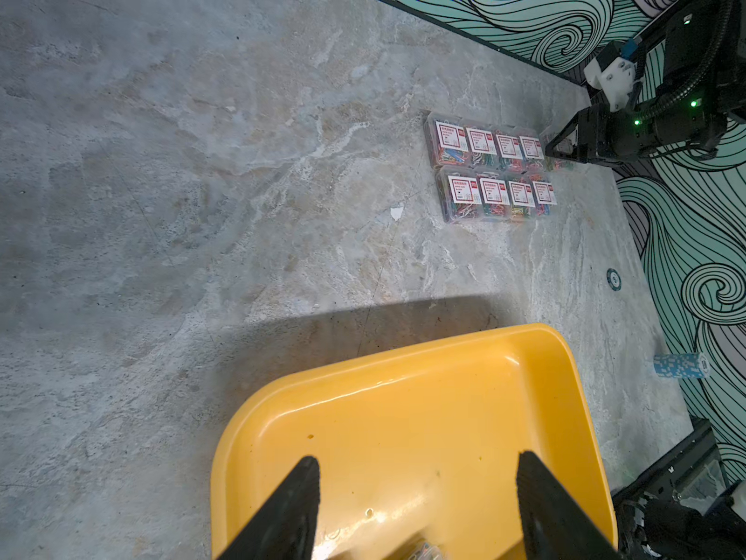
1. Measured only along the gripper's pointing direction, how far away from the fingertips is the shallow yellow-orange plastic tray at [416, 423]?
6.3 inches
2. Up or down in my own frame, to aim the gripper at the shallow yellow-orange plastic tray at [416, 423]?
down
